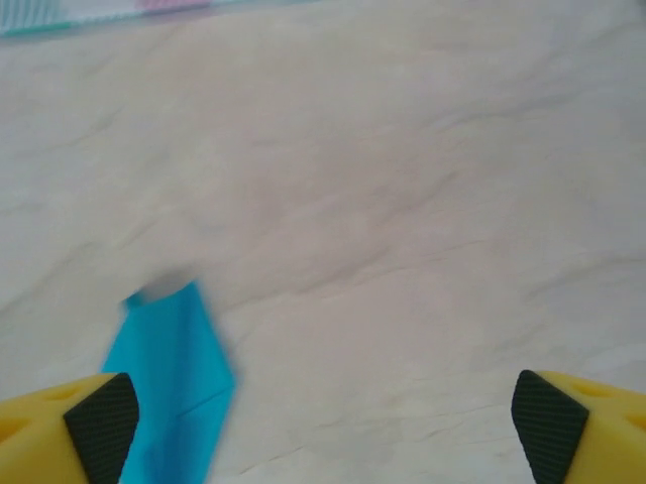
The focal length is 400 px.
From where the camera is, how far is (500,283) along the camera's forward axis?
1.063 ft

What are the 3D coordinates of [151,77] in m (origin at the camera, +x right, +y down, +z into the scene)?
(-0.178, -0.179, 0.422)

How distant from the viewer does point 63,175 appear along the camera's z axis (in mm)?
386

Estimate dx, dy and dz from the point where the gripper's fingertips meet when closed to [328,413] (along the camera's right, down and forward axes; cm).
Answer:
(0.6, 9.4, 20.7)

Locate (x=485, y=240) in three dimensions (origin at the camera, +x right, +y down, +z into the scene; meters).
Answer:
(0.142, -0.003, 0.337)

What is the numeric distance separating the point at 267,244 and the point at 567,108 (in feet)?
1.027

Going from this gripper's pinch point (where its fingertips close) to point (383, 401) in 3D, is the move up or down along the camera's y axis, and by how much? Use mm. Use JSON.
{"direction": "down", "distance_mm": 85}

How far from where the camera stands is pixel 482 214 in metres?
0.346

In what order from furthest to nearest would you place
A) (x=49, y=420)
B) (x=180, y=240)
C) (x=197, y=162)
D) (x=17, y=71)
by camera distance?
(x=17, y=71) → (x=197, y=162) → (x=180, y=240) → (x=49, y=420)

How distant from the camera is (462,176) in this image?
1.179ft

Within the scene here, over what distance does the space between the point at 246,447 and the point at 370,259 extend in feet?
0.577

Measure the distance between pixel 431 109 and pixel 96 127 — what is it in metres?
0.339

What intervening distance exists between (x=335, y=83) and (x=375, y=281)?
0.211 metres

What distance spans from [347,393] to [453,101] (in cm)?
29.1

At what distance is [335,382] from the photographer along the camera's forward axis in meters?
0.307

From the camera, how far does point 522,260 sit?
32.9 centimetres

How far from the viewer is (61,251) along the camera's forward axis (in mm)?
358

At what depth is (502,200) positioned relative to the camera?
349 mm

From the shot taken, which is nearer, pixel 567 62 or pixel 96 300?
pixel 96 300

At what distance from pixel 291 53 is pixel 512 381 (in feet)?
1.228

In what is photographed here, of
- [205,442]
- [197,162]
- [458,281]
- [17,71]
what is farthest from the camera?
[17,71]

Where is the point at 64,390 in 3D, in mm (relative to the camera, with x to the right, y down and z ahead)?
(-53, 30, 81)

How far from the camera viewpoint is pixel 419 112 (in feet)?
1.267

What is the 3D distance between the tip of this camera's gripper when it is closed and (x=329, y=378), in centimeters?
22.7

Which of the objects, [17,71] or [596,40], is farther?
[17,71]

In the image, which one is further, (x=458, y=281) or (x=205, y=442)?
(x=458, y=281)

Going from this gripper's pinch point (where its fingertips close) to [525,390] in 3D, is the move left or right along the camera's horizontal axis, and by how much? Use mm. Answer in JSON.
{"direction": "right", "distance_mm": 45}
